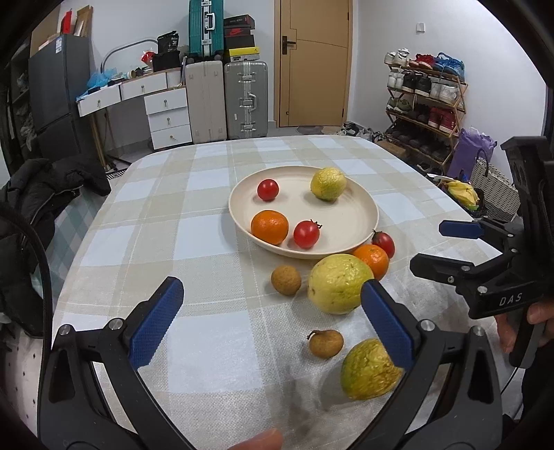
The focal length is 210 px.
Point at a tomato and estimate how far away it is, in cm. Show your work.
Location: (306, 232)
Edge pixels: (294, 230), (318, 238)
Span in the image = sqrt((318 - 294)^2 + (238 - 230)^2) = 25 px
True span ≈ 3.5 cm
Distance from the camera = focal length * true span / span in the image = 210 * 3.5 / 25 = 29.4 cm
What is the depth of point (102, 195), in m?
0.856
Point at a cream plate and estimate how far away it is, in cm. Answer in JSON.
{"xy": [349, 219], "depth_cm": 34.2}
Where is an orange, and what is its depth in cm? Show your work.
Location: (268, 225)
Edge pixels: (253, 217), (287, 234)
Span in the image = sqrt((287 - 253)^2 + (234 - 217)^2) = 38 px
True span ≈ 5.0 cm
Distance from the camera = focal length * true span / span in the image = 210 * 5.0 / 38 = 27.6 cm
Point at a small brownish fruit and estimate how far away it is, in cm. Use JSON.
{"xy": [325, 344], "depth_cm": 16.4}
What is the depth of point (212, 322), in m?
0.208
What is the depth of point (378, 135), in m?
2.221
